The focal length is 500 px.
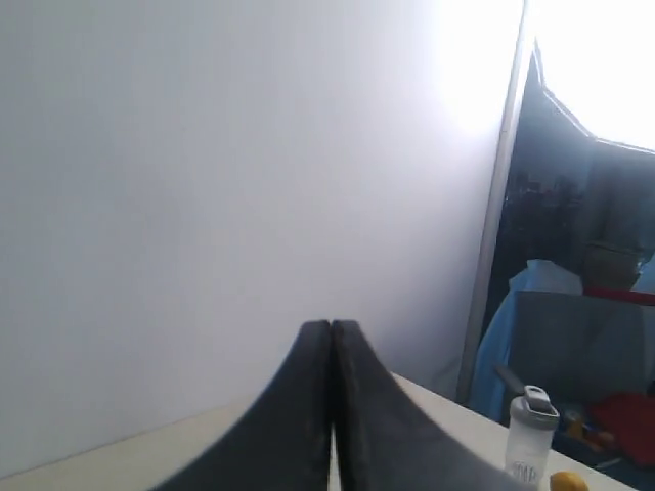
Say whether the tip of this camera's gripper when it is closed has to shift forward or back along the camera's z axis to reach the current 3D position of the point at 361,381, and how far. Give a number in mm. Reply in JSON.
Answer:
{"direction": "back", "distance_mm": 32}

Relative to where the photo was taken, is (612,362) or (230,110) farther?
(612,362)

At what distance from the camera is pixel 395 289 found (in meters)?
1.35

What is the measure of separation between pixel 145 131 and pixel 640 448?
1.60m

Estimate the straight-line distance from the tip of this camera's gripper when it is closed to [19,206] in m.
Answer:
0.69

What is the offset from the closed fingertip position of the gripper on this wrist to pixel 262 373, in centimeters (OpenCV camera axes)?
(-13.5, 28.6, 94.2)

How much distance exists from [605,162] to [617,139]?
1.80 metres

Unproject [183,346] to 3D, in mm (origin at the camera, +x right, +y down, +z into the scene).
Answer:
(-255, 222, 909)

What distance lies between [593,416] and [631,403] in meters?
0.17

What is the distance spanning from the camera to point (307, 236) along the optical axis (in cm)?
107.3

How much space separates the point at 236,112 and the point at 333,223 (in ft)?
1.16

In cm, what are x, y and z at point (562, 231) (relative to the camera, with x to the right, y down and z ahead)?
(163.2, 6.3, 350.2)

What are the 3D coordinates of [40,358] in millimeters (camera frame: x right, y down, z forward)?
(-413, 197, 737)

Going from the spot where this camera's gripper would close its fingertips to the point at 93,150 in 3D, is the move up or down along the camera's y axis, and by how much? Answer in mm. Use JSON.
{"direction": "up", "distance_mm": 135}

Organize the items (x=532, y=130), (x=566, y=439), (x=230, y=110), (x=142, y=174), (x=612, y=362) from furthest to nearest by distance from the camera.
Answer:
(x=532, y=130), (x=612, y=362), (x=566, y=439), (x=230, y=110), (x=142, y=174)

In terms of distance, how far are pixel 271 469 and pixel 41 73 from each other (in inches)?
29.08

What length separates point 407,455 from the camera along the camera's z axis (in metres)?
0.07

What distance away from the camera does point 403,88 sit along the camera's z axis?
47.22 inches

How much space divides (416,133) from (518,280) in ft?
3.19

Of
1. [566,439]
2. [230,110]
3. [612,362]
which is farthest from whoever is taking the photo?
[612,362]

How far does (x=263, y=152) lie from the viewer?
0.94m

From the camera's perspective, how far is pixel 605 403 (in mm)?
1644

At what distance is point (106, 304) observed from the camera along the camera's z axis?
79.1cm

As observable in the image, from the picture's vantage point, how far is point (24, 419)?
2.424 ft

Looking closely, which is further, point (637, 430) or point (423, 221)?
point (637, 430)

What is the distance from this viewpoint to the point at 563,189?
3491 mm

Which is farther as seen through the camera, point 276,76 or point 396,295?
point 396,295
